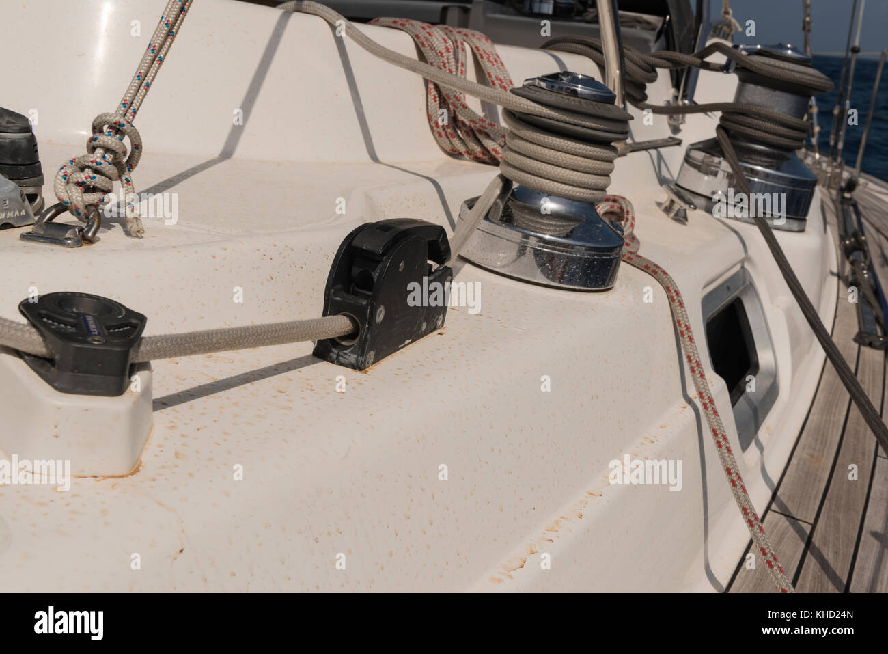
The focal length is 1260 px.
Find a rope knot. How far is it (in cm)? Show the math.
Pixel: (102, 170)
Edges: (85, 221), (121, 116)
Size in the image = sqrt((121 - 85)^2 + (221 - 116)^2) = 111 px
Real size ≈ 8.8 cm
Depth = focal length * real size / size in the image = 1260 * 8.8 / 111 = 99.9 cm
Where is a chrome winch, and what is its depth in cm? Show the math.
Pixel: (551, 218)
Edges: (535, 281), (583, 76)
Size in the image = sqrt((583 - 535)^2 + (281 - 76)^2) = 211 px
Real size ≈ 20.2 cm
Depth = focal length * real size / size in the image = 1260 * 20.2 / 211 = 120.6 cm
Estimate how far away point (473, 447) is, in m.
0.960
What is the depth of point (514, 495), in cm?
99.4
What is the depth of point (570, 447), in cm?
106.3
